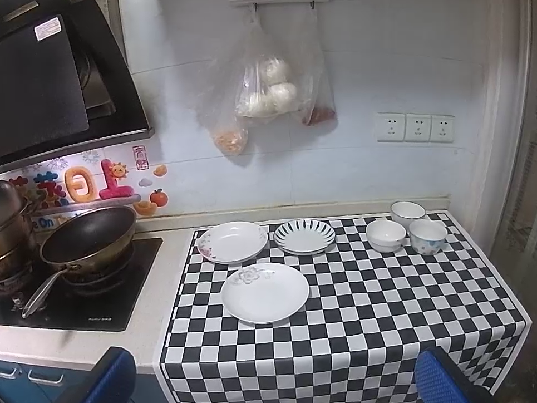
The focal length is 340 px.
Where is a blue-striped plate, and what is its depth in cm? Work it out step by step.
Position in the image: (305, 236)
Edge pixels: (274, 237), (335, 237)
Apparent span = 335 − 274 = 61 px
Physical span ≈ 19.1 cm
Distance from the camera = focal length × physical span ÷ apparent span = 340 × 19.1 ÷ 61 = 106.5 cm
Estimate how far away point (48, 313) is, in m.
0.854
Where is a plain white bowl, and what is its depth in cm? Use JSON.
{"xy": [386, 235], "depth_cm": 98.5}
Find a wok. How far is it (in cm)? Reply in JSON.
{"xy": [88, 238], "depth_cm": 99.7}
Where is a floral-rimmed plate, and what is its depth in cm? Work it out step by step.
Position in the image: (231, 242)
Edge pixels: (195, 244), (265, 244)
Apparent span = 265 − 195 = 70 px
Physical span ≈ 22.6 cm
Distance from the camera = focal length × physical span ÷ apparent span = 340 × 22.6 ÷ 70 = 109.8 cm
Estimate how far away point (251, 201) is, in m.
1.159
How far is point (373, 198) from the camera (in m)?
1.152
